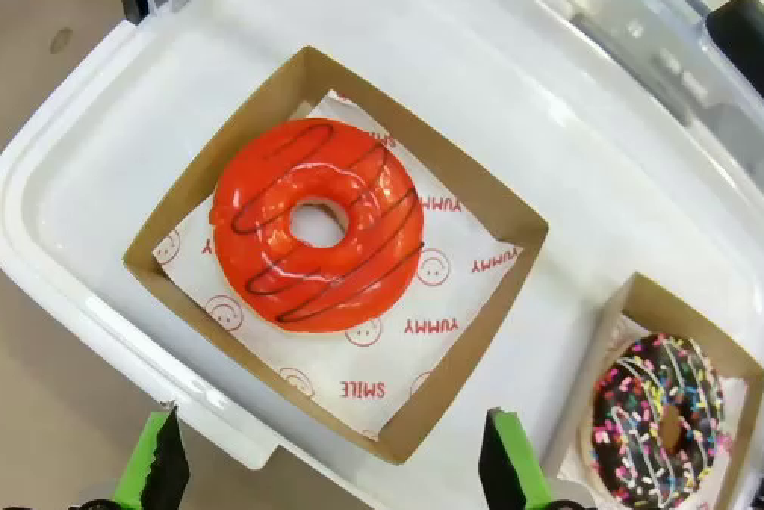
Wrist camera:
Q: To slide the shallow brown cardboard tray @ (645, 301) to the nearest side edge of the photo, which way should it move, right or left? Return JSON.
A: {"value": "right"}
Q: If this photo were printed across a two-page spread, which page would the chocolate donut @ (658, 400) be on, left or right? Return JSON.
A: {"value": "right"}
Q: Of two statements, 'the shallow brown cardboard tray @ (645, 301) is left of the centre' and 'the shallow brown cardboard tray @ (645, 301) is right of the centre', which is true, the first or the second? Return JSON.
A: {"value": "the second"}
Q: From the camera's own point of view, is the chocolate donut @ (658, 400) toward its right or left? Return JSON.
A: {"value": "right"}
